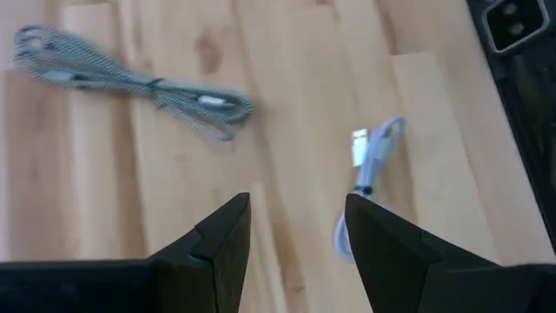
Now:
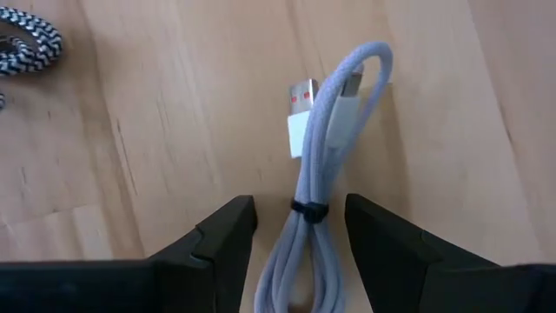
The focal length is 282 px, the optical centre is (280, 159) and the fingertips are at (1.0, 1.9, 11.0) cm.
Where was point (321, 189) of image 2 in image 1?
[370, 179]
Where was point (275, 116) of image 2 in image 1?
[343, 148]
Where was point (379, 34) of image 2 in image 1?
[397, 107]
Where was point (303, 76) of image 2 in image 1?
[358, 127]
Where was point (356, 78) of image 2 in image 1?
[390, 130]
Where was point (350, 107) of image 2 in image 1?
[385, 142]
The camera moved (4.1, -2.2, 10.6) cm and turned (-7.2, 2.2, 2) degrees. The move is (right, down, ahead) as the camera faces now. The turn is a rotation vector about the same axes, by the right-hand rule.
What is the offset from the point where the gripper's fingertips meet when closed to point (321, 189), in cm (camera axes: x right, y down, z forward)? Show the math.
Match in image 1: (370, 179)
Lens distortion: small
With the camera's turn undone = (370, 179) rotated by (7.2, -2.2, -2) degrees = (358, 141)
Disparity in y = 141 − 189 = -48 px
Pixels from centre = 141 − 159 = -18 px
Depth = (focal length × move down − pixels from centre × move ahead) / disparity = (282 × (-2.2) − (-18) × 10.6) / (-48) = (-620.4 − (-190.8)) / (-48) = -429.6 / (-48) = 9.0 cm
Right of the camera = (x − centre x) × depth / focal length = (321 − 280) × 9.0 / 282 = 1.3 cm
Down from the camera = (y − centre y) × depth / focal length = (189 − 159) × 9.0 / 282 = 1.0 cm
Offset = (right, down, depth) − fingertips = (1.3, 1.0, 9.0) − (1.0, 1.9, 11.0) = (0.3, -0.9, -2.0) cm
Between the fingers? maybe
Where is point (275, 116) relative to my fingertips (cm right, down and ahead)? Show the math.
Match in image 1: (343, 148)
Lens distortion: small
With the camera's turn undone = (343, 148) rotated by (7.2, -2.2, -2) degrees = (331, 110)
Disparity in x = 331 − 275 = 56 px
Pixels from centre = 331 − 280 = 51 px
Depth = (focal length × move right − pixels from centre × move ahead) / disparity = (282 × 4.1 − 51 × 10.6) / 56 = (1156.2 − 540.6) / 56 = 615.6 / 56 = 11.0 cm
Right of the camera = (x − centre x) × depth / focal length = (275 − 280) × 11.0 / 282 = -0.2 cm
Down from the camera = (y − centre y) × depth / focal length = (116 − 159) × 11.0 / 282 = -1.7 cm
Offset = (right, down, depth) − fingertips = (-0.2, -1.7, 11.0) − (1.0, 1.9, 11.0) = (-1.2, -3.6, 0.0) cm
Between the fingers? no
